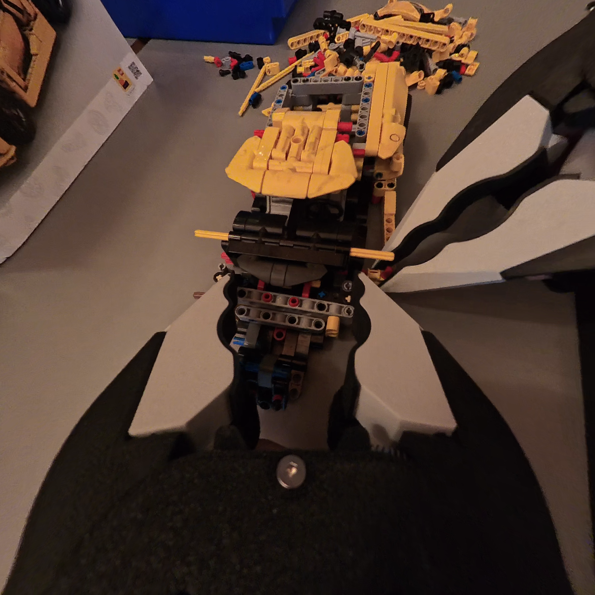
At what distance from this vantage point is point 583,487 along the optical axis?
0.123 meters

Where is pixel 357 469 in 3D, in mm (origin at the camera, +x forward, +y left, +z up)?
(50, -12, -34)

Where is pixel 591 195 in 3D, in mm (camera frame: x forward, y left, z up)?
(89, -104, 36)

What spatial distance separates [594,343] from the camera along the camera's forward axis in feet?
0.465

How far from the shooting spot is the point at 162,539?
4.1 centimetres

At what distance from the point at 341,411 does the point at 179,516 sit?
0.380 feet

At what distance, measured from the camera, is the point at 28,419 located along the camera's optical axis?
16.1cm

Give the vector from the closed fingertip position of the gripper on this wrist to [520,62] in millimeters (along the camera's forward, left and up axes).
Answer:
(95, -221, 218)

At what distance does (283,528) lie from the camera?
0.042m

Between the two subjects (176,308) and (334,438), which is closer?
(334,438)

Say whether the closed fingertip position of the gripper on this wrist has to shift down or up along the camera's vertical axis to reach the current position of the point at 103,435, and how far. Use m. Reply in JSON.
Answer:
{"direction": "down", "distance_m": 0.047}

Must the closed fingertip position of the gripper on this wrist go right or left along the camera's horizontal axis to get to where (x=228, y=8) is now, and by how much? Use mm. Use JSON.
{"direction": "left", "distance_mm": 77}

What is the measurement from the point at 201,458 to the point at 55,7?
0.370 metres

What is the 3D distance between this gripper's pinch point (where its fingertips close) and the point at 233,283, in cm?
4.4

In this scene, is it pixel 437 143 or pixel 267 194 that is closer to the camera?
pixel 267 194

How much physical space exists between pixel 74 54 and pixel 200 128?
119 millimetres

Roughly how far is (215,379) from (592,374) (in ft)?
0.651

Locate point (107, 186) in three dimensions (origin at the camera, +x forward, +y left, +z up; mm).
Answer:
(236, 180, 105)

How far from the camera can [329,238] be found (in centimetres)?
14.0

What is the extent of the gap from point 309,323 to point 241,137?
0.683ft

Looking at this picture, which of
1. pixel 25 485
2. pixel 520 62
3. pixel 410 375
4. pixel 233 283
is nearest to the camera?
pixel 410 375

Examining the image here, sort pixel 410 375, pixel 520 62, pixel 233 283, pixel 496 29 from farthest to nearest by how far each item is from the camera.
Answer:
pixel 496 29, pixel 520 62, pixel 233 283, pixel 410 375

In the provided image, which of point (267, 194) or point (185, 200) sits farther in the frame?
point (185, 200)

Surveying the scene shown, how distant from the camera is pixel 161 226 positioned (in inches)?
8.33

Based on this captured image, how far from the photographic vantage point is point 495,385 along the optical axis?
0.144 meters

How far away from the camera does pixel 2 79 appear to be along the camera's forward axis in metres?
0.189
